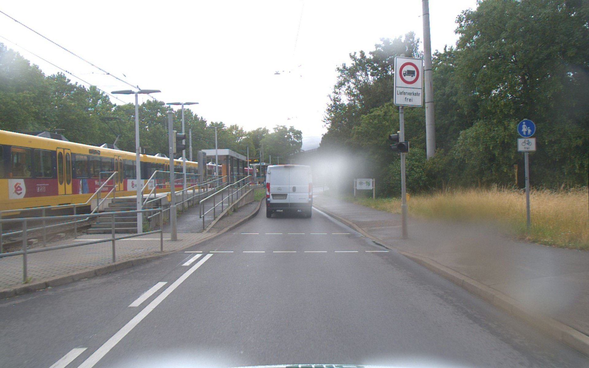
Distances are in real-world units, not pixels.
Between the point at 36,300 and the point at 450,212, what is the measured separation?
42.1 feet

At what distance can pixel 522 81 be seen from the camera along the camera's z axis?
79.5ft

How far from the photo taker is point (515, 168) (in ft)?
77.8

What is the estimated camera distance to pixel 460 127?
28.7 metres

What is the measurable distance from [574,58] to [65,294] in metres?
23.5

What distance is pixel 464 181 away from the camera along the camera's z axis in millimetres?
26562

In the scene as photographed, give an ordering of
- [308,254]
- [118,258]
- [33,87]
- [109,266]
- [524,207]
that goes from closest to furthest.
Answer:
1. [109,266]
2. [118,258]
3. [308,254]
4. [524,207]
5. [33,87]

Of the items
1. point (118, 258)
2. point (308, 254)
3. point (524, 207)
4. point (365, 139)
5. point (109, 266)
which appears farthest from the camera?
point (365, 139)

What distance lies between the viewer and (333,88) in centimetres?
4414

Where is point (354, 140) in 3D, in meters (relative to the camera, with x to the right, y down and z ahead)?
(4.00, -2.81, 35.97)

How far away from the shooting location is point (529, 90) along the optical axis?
963 inches

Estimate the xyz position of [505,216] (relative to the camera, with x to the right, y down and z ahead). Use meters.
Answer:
(5.58, 0.91, 13.43)

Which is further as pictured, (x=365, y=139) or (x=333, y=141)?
(x=333, y=141)

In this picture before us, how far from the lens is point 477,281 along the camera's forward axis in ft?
22.9

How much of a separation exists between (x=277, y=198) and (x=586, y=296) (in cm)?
1538

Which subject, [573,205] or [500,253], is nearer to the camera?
[500,253]

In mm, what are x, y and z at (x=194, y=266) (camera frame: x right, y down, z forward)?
(-1847, 1436, 8681)

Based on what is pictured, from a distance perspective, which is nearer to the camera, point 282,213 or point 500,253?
point 500,253

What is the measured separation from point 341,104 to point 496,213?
3007cm

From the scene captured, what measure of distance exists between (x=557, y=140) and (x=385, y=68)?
14.0 meters

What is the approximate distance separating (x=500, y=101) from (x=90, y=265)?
21082 mm

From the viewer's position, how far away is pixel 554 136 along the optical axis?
23.1 metres

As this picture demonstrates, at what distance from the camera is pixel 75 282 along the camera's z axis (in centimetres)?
722
